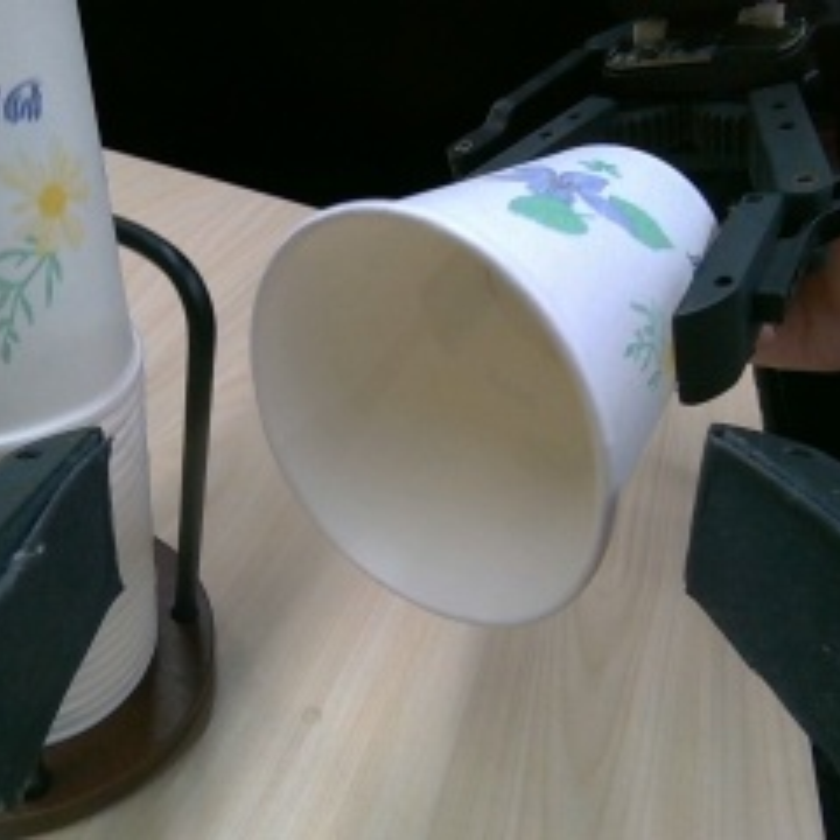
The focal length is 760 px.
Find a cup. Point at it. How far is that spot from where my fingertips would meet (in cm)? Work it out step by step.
Where the fingertips would meet: pixel (394, 470), depth ≈ 11.4 cm
Cup: pixel (481, 446), depth ≈ 15.6 cm
Ahead = object depth - fingertip depth = 15.6 - 11.4 = 4.2 cm
Right of the fingertips ≈ 2.2 cm
Down from the fingertips ≈ -0.2 cm
Distance = sqrt(ahead^2 + right^2 + down^2) = sqrt(4.2^2 + 2.2^2 + (-0.2)^2) = 4.7 cm
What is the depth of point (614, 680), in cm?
25.8
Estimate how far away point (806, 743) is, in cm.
24.9
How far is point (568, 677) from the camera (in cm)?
25.6
